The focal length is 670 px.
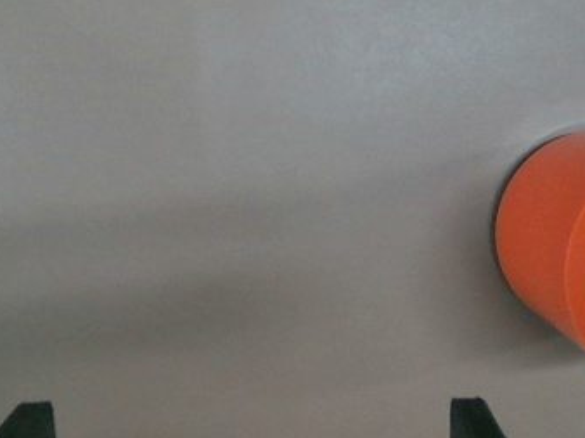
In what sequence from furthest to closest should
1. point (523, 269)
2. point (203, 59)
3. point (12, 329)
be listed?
point (12, 329), point (203, 59), point (523, 269)

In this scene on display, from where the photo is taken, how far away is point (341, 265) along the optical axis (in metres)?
0.621

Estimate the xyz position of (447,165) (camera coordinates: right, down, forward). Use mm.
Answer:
(140, -49, 604)

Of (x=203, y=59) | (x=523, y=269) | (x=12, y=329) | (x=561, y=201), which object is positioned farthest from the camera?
(x=12, y=329)

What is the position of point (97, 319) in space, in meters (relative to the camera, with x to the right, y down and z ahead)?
(-0.181, 0.092, 0.633)

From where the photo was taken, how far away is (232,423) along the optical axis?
65.0 cm

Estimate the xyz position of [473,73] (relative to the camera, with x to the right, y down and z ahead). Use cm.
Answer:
(16.2, -13.0, 58.9)

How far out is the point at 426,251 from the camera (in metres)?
0.618

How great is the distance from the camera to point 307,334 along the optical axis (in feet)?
2.079

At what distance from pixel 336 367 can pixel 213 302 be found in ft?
0.428

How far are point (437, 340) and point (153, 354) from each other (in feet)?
0.870

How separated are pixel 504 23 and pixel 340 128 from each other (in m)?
0.173

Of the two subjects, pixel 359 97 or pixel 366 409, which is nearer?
pixel 359 97

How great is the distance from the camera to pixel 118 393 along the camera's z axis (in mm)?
646

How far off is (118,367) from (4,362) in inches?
4.25

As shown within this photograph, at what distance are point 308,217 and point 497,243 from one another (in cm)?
17.0

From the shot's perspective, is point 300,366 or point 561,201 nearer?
point 561,201

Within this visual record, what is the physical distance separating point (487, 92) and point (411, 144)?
82 mm

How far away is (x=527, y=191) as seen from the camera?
0.553 m

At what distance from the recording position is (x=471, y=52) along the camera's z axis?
585 millimetres

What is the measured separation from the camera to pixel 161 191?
61.1 centimetres

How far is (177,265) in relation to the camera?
623 millimetres

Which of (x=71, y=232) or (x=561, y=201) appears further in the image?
(x=71, y=232)
